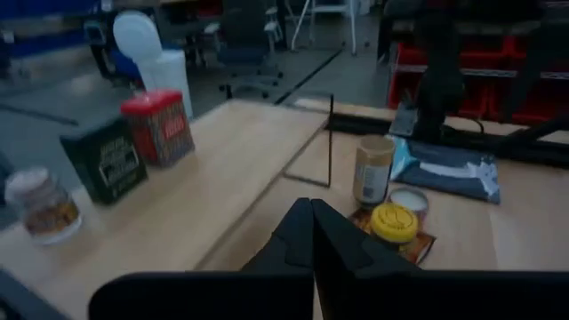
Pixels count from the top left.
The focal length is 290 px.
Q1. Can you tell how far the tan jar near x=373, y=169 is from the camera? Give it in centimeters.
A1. I'd estimate 43.9 cm.

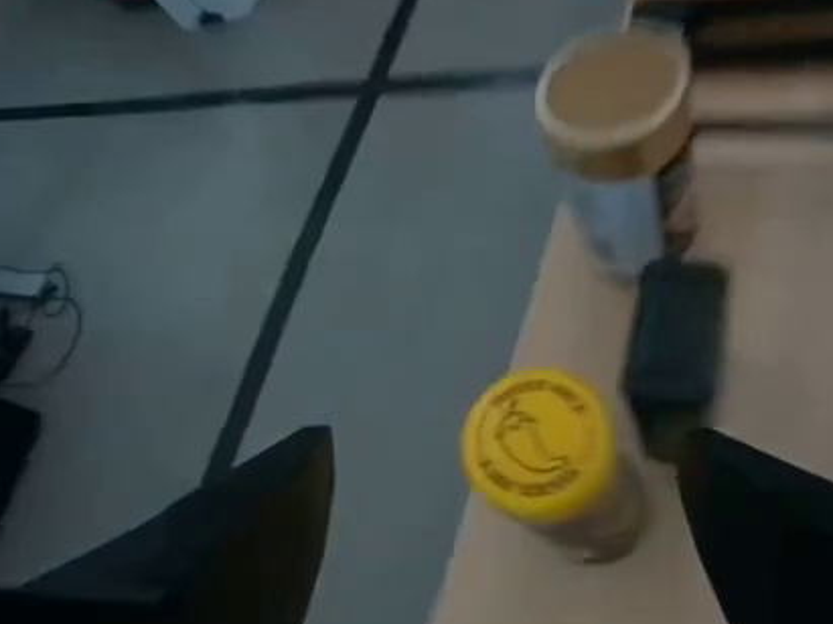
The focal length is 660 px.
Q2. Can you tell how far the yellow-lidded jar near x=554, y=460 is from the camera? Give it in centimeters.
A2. I'd estimate 20.0 cm.

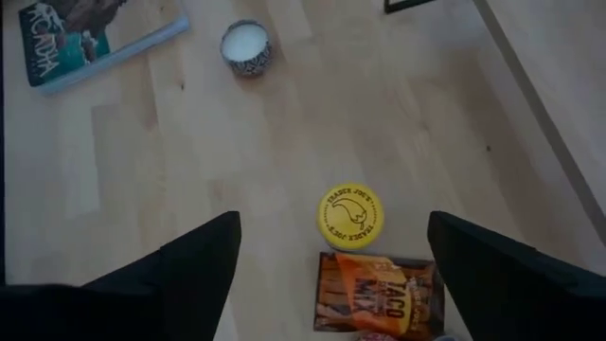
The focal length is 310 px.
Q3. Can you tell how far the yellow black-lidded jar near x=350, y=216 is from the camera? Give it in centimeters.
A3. I'd estimate 22.0 cm.

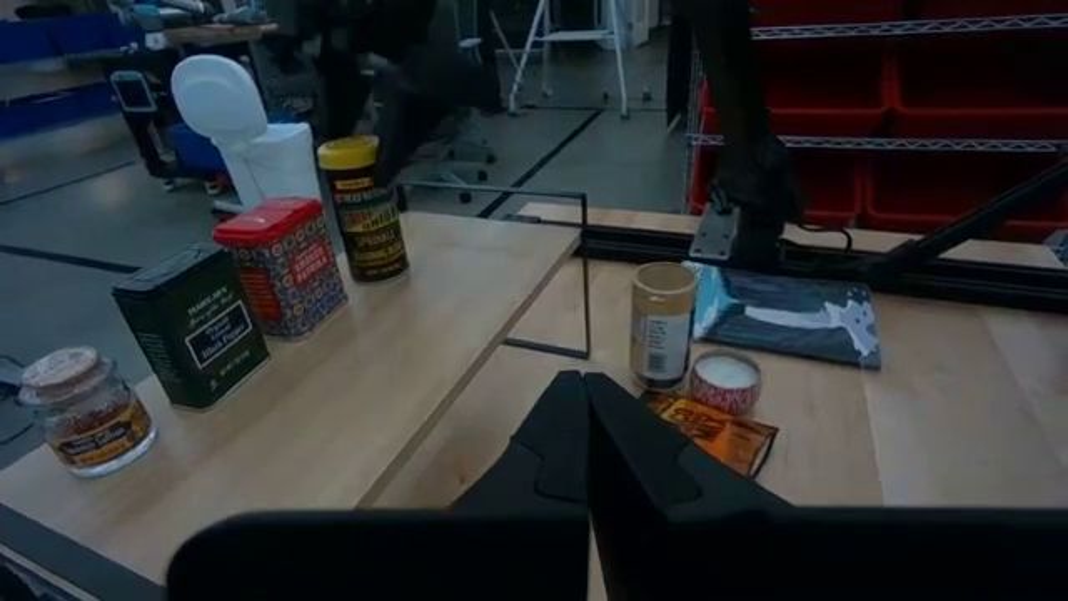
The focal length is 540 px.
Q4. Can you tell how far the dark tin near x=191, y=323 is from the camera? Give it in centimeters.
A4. I'd estimate 29.7 cm.

